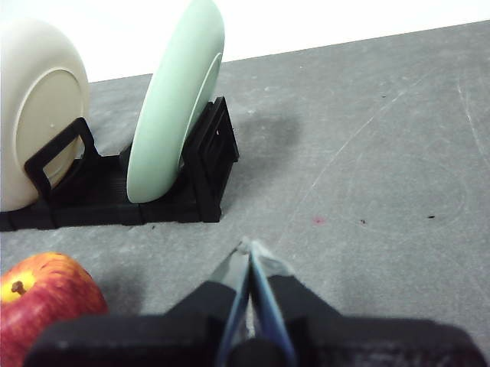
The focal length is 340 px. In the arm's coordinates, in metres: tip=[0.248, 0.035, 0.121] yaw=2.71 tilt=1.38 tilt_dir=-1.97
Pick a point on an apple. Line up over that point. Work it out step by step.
Apple: at (48, 288)
Where the gripper would land: below the picture
Gap right in the picture ≈ -0.130 m
Gap up in the picture ≈ 0.043 m
Picture right, in the arm's axes = (cos(yaw), sin(yaw)) = (cos(2.71), sin(2.71)) = (-0.908, 0.418)
Picture up, in the arm's axes = (-sin(yaw), cos(yaw)) = (-0.418, -0.908)
Move = gap right × picture right + gap up × picture up = -0.130 × (-0.908, 0.418) + 0.043 × (-0.418, -0.908) = (0.100, -0.093) m
New position = tip + move = (0.248, 0.035) + (0.100, -0.093) = (0.348, -0.058) m
Distance to move = √(0.100² + (-0.093)²) = 0.137 m
Already lined up (within 0.02 m)? 0.137 ≥ 0.02, so no
